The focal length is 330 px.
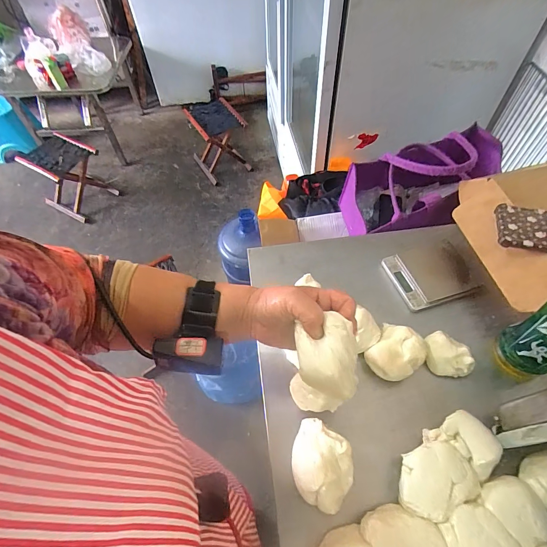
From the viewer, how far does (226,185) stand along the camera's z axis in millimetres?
1919

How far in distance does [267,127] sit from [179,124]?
0.556m

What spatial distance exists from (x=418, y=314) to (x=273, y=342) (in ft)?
0.892

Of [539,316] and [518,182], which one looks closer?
[539,316]

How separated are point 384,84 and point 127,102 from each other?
5.744 feet

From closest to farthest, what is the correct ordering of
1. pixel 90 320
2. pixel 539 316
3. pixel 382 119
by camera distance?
1. pixel 90 320
2. pixel 539 316
3. pixel 382 119

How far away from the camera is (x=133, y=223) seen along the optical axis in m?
1.753

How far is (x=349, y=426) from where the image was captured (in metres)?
0.429

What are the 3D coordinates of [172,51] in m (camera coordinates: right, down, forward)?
(-0.629, -1.385, 2.060)

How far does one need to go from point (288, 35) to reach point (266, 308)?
1.972 meters

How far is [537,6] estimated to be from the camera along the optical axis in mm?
801

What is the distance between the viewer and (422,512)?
341 millimetres

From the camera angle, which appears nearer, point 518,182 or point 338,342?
point 338,342

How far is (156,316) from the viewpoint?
13.48 inches

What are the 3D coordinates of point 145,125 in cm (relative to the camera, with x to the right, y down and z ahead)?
(-83.2, -96.0, 215.1)

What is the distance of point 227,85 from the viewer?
2096 mm

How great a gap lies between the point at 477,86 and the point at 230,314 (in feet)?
3.429

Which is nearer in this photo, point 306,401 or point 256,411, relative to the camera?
point 306,401

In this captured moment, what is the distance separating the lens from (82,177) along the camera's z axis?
5.439 ft

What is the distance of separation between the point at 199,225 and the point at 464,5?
1276 millimetres

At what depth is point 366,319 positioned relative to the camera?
0.467m

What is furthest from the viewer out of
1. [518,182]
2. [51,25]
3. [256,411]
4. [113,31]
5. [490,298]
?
[113,31]

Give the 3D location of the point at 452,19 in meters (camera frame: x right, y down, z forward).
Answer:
(0.434, -0.616, 0.801)
